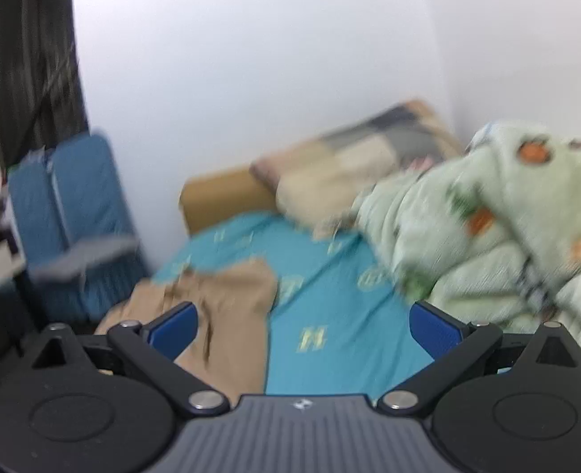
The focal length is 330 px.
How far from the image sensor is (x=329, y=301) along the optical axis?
59.9 centimetres

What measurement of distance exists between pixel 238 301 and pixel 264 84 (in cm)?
90.6

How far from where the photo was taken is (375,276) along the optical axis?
0.675 metres

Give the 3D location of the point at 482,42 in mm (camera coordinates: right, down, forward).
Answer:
(581, -587, 760)

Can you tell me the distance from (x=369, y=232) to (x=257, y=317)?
0.281 metres

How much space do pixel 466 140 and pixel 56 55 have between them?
6.707 feet

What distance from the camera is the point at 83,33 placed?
1130 millimetres

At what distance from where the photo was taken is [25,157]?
1442 mm

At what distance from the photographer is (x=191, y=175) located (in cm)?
132.3

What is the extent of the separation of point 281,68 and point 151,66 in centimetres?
55.9

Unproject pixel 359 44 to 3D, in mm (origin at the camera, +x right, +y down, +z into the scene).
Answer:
(261, -737, 1107)

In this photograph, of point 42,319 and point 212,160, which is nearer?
point 42,319

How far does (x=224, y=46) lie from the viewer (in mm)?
1142

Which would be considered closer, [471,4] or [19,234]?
[471,4]

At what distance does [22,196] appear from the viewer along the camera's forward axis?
134.7cm

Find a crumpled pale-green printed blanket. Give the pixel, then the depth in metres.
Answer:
(522, 234), 0.322 metres

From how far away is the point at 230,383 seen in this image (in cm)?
42.3

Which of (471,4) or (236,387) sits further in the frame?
(471,4)
